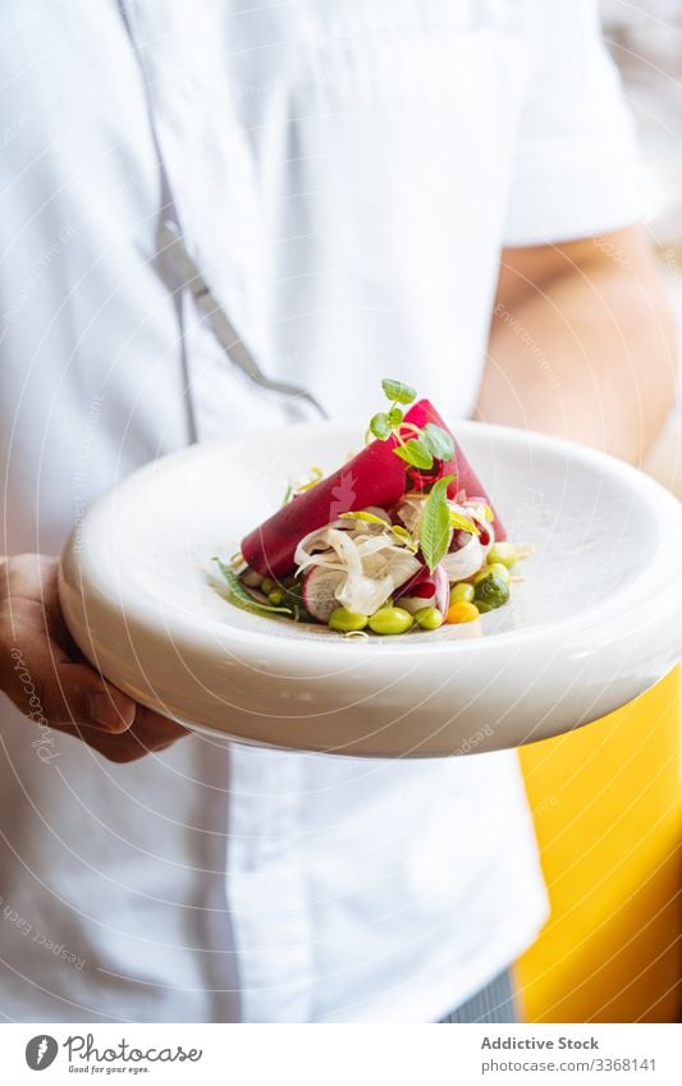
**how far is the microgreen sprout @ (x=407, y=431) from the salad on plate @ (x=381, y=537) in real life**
5.8 centimetres

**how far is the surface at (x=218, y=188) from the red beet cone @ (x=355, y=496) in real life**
20.8 centimetres

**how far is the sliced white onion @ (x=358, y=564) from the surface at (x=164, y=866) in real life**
24.3 centimetres

